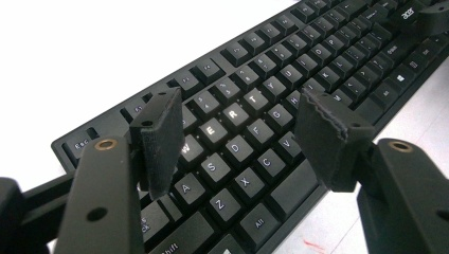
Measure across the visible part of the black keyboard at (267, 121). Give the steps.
Physical size: about 13.0 cm
Endpoints: (223, 44), (314, 203)
Size in the image = sqrt((314 - 223)^2 + (203 - 44)^2) = 183 px
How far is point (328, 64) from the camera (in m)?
0.187
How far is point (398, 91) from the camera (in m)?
0.178
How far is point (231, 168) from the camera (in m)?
0.136
